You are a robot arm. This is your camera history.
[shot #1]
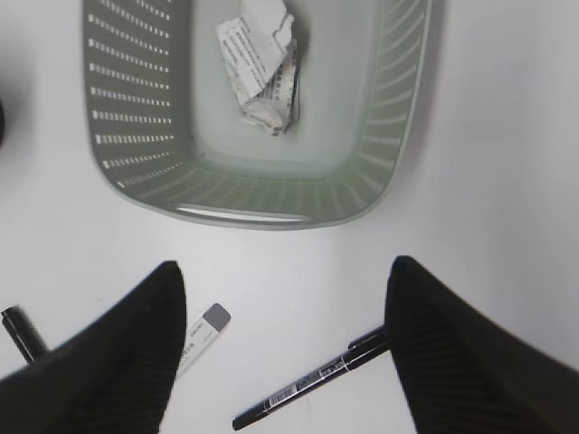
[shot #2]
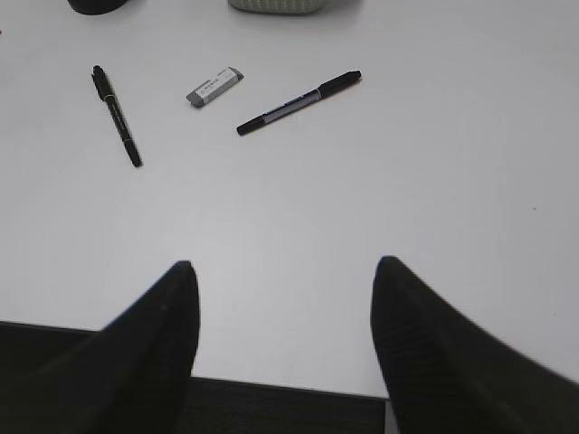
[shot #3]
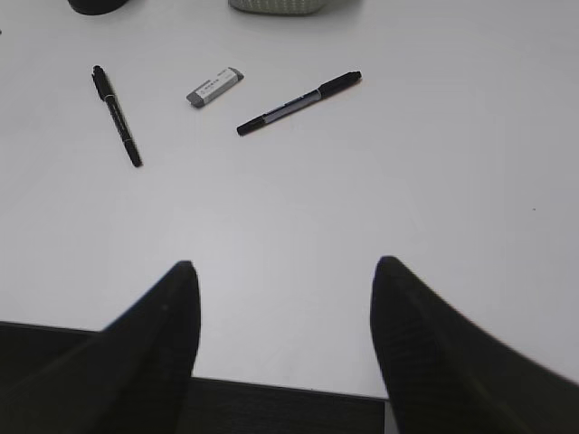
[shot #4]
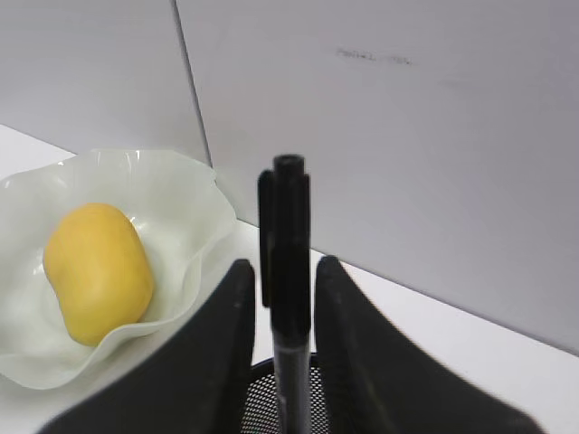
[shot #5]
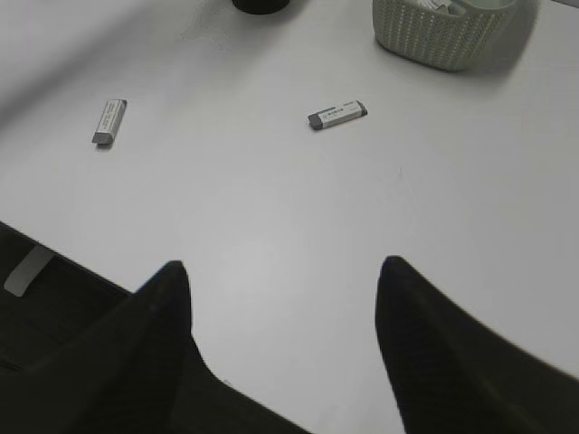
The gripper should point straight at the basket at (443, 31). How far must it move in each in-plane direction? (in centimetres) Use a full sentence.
The horizontal and vertical correction to target the basket at (443, 31) is 16 cm right and 4 cm up.

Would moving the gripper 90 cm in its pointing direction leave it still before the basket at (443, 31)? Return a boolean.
False

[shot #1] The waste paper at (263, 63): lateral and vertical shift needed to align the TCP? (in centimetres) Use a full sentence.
To aim the arm at the waste paper at (263, 63), jog it 1 cm left and 4 cm up.

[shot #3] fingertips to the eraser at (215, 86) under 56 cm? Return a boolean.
True

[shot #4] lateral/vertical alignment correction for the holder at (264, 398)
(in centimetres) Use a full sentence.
Lining up the fingers on the holder at (264, 398) means moving them 1 cm left and 9 cm down.

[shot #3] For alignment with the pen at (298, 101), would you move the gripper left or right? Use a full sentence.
In the photo, the pen at (298, 101) is found to the right of the gripper.

